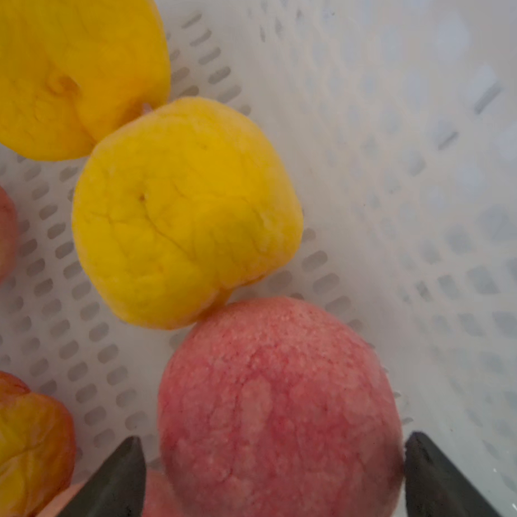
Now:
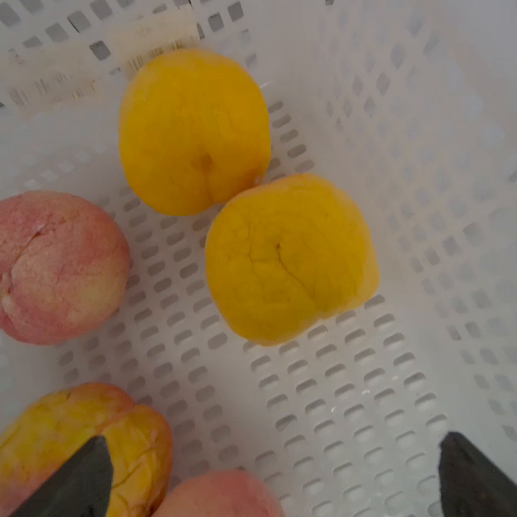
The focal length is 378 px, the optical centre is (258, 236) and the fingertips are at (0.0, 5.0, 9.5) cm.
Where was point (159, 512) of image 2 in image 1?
out of view
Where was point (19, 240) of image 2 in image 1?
out of view
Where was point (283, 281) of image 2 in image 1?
[153, 245]
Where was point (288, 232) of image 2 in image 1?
[154, 177]
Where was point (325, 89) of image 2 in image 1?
out of view
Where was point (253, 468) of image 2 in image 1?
[165, 464]
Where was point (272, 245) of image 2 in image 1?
[134, 197]
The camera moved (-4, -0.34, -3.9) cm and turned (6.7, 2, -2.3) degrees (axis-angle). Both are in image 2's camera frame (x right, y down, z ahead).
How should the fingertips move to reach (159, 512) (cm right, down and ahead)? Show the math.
Match in image 1: out of view, so can't triangulate
Depth by eye ≈ 13.9 cm
Right of the camera ≈ -3.7 cm
Down from the camera ≈ 9.5 cm
From the fingertips = (right, down, depth) - fingertips = (-3.7, 9.5, 13.9) - (0.0, 5.0, 9.5) = (-3.7, 4.5, 4.4) cm
Would closing now pinch that exact spot? no
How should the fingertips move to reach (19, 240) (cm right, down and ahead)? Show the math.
Match in image 1: out of view, so can't triangulate
Depth by eye ≈ 14.6 cm
Right of the camera = (x - centre x) × depth / focal length = (19 - 258) × 14.6 / 378 = -9.2 cm
Down from the camera = (y - centre y) × depth / focal length = (240 - 236) × 14.6 / 378 = 0.2 cm
From the fingertips = (right, down, depth) - fingertips = (-9.2, 0.2, 14.6) - (0.0, 5.0, 9.5) = (-9.2, -4.8, 5.1) cm
Would closing now pinch that exact spot? no
